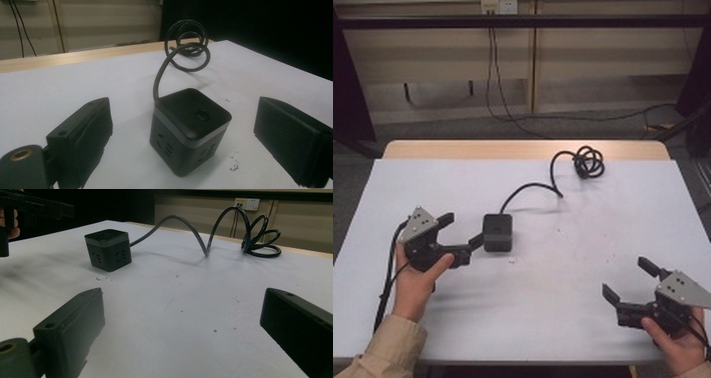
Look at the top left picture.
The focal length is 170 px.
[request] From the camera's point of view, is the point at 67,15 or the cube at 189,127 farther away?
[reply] the point at 67,15
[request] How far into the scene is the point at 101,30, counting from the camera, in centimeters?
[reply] about 139.8 cm
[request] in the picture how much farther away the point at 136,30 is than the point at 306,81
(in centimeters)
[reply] about 118.7 cm
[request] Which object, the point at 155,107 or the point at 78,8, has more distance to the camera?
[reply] the point at 78,8
